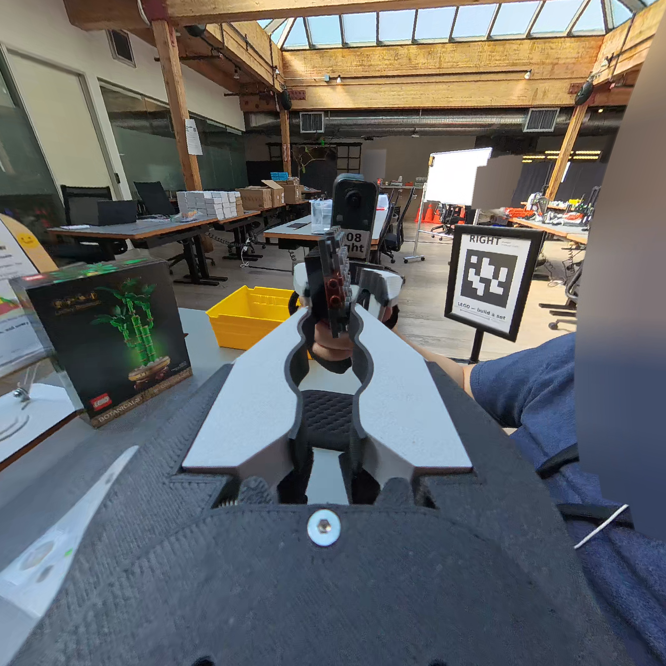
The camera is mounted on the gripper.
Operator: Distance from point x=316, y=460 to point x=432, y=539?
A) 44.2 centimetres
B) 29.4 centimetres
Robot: A
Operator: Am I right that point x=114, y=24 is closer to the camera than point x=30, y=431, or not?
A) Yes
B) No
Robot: B
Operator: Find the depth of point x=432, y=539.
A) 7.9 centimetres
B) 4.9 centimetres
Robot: B
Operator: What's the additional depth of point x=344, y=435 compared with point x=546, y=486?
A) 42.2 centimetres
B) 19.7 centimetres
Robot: B
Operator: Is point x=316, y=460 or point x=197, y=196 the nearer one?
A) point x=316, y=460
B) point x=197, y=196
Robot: A
